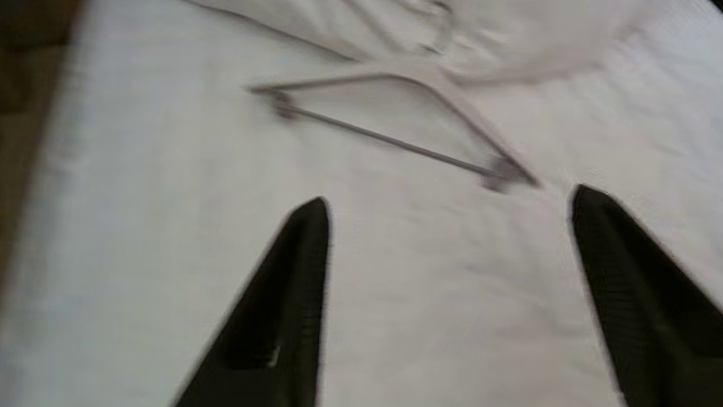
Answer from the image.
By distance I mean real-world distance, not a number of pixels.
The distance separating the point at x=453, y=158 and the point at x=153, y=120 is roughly 43.0 cm.
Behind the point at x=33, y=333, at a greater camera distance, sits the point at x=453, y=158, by 16.4 cm.
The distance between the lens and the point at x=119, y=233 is 64.6 cm.
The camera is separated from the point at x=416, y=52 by 78.4 cm.
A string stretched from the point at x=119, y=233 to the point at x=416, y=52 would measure 48.0 cm.
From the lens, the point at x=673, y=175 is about 70.2 cm away.
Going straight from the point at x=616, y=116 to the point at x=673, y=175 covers 13.2 cm.
